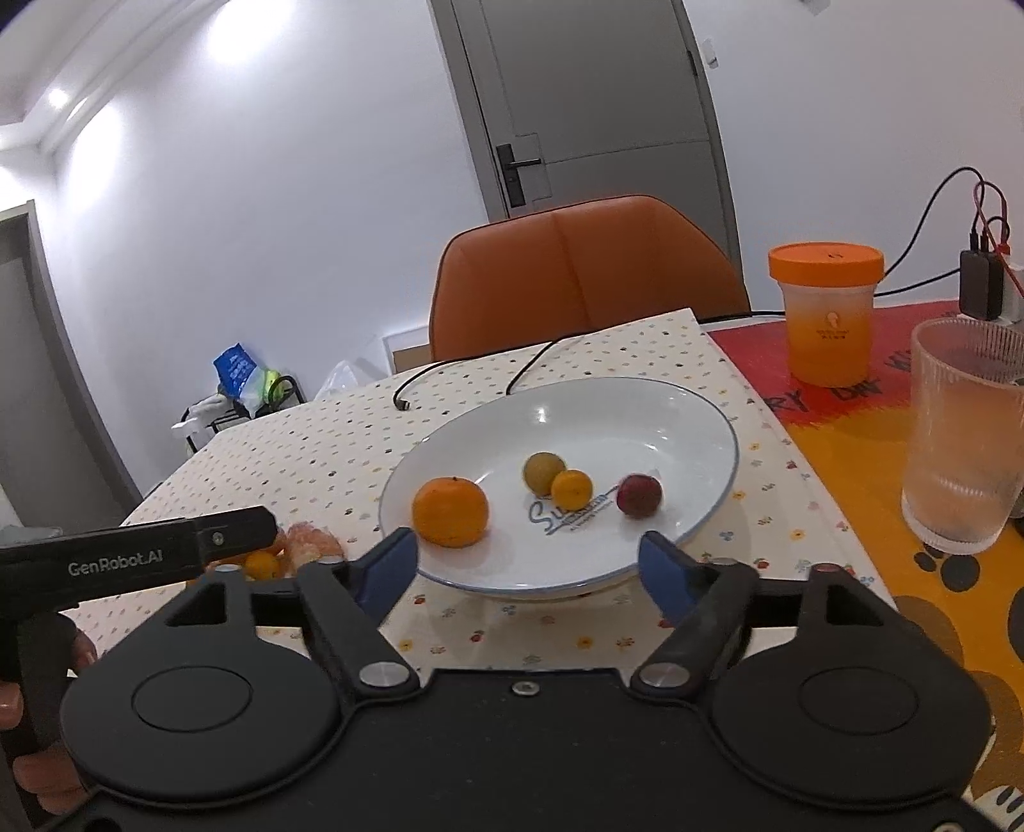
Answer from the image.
> I'd like to know the width of the small orange located at (x=449, y=507). Answer in centimeters.
4.2cm
> Which is at less depth: the small orange located at (x=449, y=507) or the white plate?
the small orange
